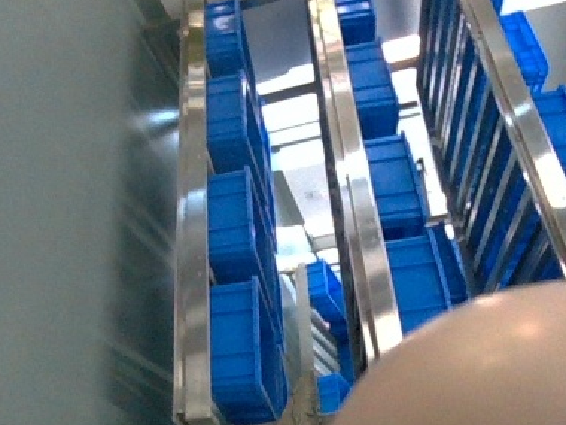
depth from camera for point (493, 364)
Answer in cm. about 6.8 centimeters
How far is point (435, 342) from me, looking through this camera? Answer in cm. about 7.5 centimeters
Distance from camera to point (510, 109) minus distance to point (310, 386): what is it? Answer in cm. about 182.4 centimeters
Give the depth of point (513, 297) relative to the camera. Answer in cm. about 7.6 centimeters
Report the depth value at point (522, 315). Answer in cm. about 7.2 centimeters
Measure how far point (435, 342) and point (310, 386) are from each other. Answer in cm. about 4.3 centimeters
